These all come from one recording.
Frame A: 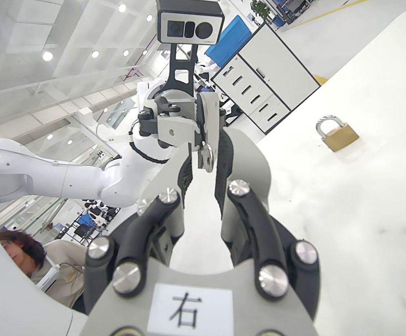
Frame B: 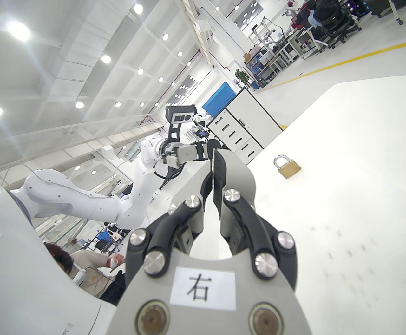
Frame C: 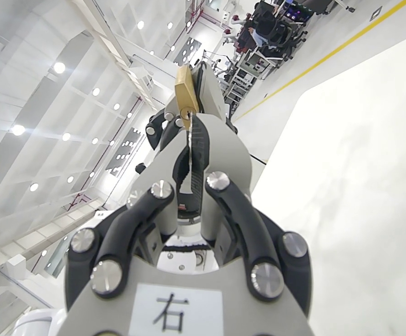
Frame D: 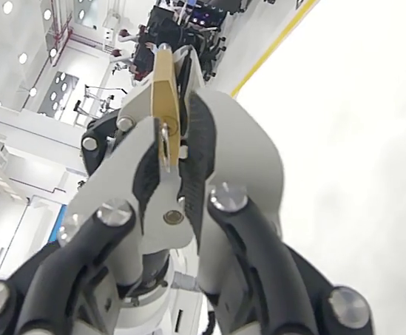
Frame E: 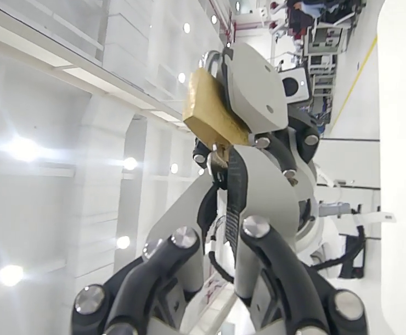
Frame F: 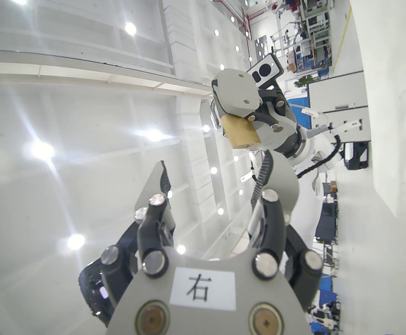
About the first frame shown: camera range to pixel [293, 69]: 70 inches
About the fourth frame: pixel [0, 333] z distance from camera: 3 inches
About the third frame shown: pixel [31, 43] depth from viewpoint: 115 inches
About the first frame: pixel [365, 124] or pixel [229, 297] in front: pixel [229, 297]
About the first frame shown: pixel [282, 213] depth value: 13 inches
